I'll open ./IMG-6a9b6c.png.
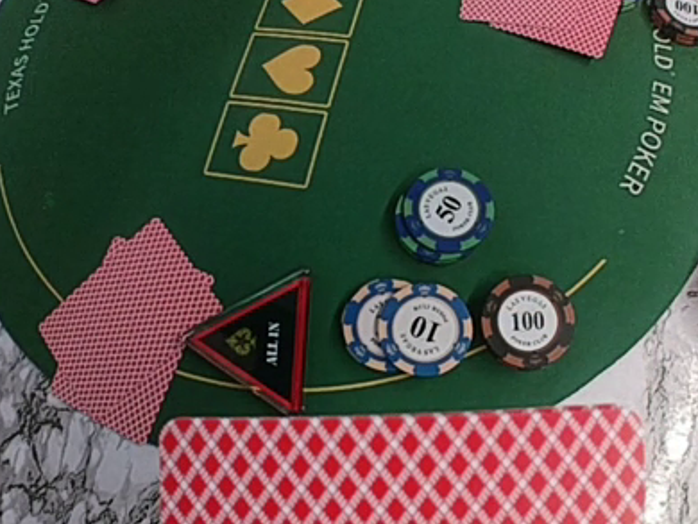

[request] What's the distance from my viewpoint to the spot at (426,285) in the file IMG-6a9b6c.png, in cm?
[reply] Approximately 25.6 cm.
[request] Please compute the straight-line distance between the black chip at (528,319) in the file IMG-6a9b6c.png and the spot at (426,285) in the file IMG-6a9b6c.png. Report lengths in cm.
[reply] Approximately 4.6 cm.
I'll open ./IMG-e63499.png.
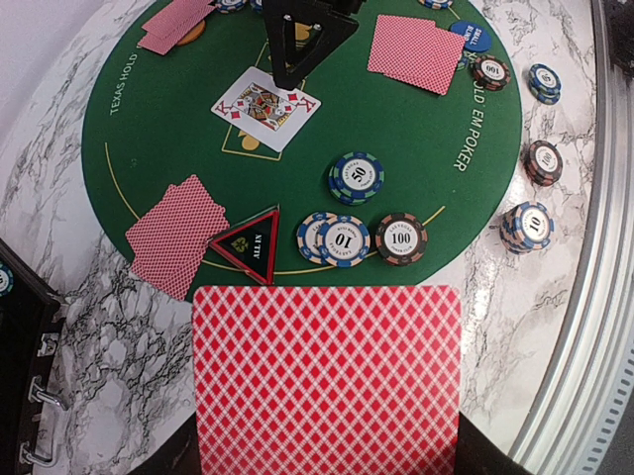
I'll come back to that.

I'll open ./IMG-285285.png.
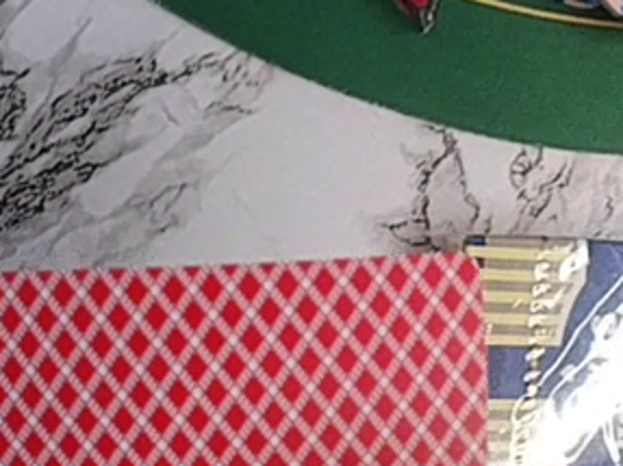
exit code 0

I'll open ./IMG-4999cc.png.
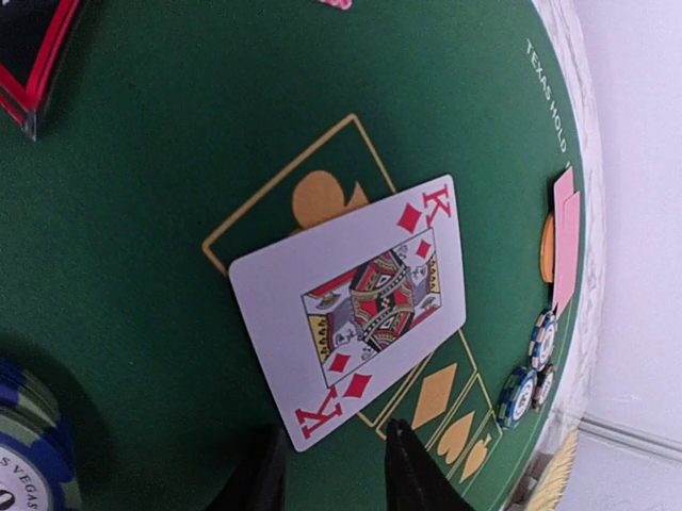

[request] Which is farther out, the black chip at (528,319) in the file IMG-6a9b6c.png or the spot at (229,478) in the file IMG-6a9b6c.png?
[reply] The black chip at (528,319) in the file IMG-6a9b6c.png.
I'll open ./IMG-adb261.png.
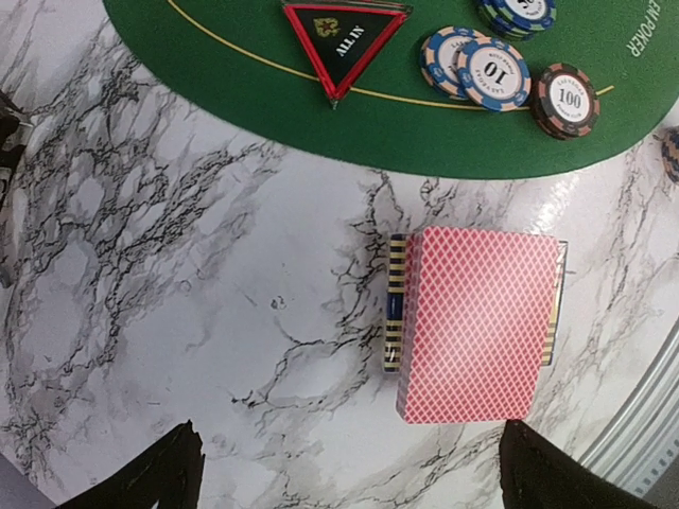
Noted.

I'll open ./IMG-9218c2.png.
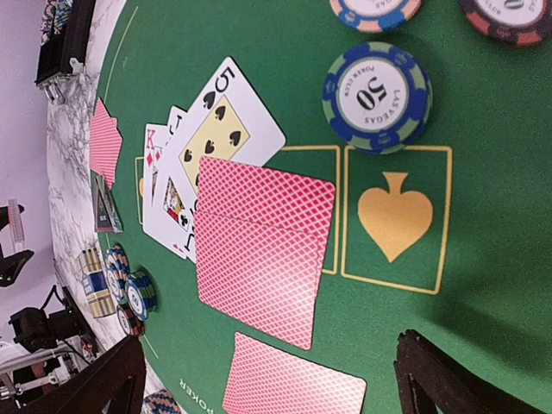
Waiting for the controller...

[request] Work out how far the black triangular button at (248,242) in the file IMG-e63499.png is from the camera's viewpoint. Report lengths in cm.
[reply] Approximately 26.3 cm.
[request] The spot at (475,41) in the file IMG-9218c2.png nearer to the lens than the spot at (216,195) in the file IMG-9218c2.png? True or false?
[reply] True.
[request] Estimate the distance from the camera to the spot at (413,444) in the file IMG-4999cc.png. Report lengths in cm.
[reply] Approximately 7.8 cm.
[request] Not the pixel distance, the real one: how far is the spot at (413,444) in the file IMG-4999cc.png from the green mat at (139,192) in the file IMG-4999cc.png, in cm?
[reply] Approximately 8.3 cm.
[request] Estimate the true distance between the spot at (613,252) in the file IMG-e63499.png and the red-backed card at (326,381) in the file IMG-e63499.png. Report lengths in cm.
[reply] Approximately 34.8 cm.
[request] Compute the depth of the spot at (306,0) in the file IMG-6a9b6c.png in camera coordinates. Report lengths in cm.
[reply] Approximately 32.3 cm.
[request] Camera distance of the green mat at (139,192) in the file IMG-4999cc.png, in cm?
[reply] Approximately 6.6 cm.
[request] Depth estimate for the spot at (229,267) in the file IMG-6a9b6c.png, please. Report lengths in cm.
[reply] Approximately 28.5 cm.
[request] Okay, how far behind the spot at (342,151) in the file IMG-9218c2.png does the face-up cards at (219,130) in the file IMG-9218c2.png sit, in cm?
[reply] Approximately 4.3 cm.
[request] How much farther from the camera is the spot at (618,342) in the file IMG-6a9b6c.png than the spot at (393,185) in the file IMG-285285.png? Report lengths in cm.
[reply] 6.2 cm.
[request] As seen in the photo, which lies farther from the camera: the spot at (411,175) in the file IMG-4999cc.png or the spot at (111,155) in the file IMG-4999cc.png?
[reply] The spot at (411,175) in the file IMG-4999cc.png.
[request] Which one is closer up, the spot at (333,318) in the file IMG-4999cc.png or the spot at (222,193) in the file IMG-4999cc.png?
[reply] The spot at (222,193) in the file IMG-4999cc.png.
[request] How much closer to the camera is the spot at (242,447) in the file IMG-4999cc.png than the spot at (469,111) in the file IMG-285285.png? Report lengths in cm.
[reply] 10.1 cm.
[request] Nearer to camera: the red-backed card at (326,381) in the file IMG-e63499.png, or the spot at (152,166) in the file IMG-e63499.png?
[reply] The red-backed card at (326,381) in the file IMG-e63499.png.
